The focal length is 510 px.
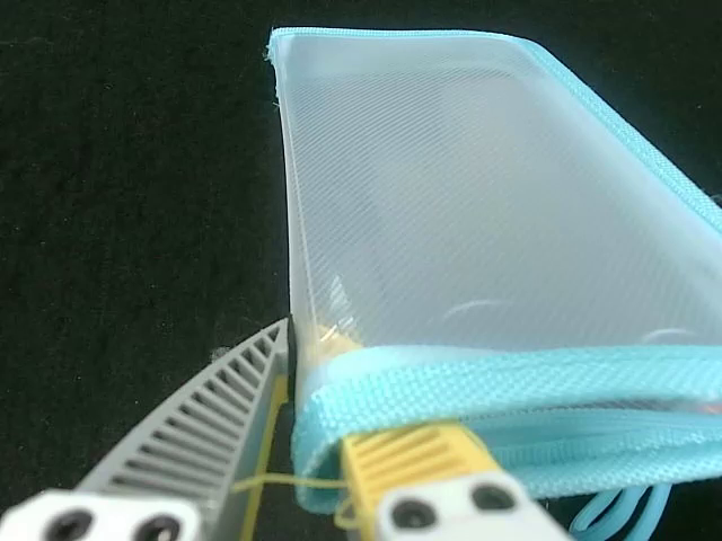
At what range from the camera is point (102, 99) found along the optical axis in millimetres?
325

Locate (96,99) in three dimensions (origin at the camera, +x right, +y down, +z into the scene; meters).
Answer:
(-0.167, -0.109, 0.324)

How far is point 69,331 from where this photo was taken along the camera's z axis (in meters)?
0.27

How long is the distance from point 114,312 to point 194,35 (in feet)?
0.66

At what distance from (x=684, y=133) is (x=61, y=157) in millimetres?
412

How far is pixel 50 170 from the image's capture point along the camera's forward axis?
1.000ft

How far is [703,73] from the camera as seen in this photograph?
38.7 cm

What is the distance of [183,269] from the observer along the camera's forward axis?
0.922 ft

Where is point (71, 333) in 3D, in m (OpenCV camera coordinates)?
(-0.149, 0.032, 0.265)

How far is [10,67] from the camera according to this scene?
1.068ft

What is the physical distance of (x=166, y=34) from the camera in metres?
0.35

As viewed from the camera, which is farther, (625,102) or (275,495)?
(625,102)

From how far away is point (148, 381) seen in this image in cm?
25.9

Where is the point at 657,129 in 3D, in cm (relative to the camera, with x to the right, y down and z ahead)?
(20.9, -10.0, 36.0)

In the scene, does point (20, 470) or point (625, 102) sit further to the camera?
point (625, 102)

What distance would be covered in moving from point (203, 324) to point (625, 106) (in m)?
0.33

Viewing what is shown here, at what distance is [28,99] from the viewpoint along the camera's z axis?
319 mm

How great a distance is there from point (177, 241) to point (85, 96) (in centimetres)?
12.3
